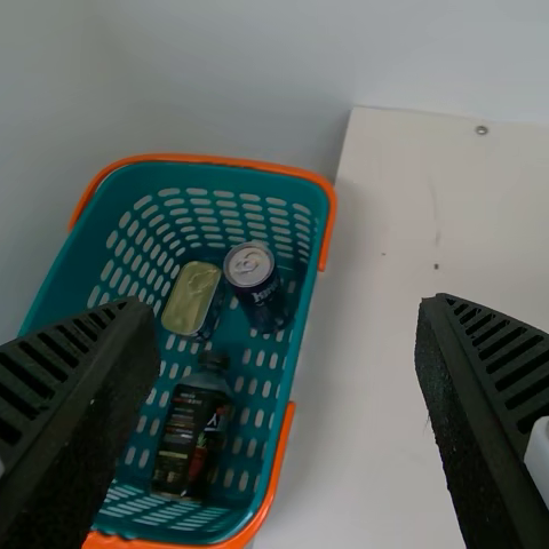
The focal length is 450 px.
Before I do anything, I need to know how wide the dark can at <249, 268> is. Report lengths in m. 0.050 metres
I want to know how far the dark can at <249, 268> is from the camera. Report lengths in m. 0.480 metres
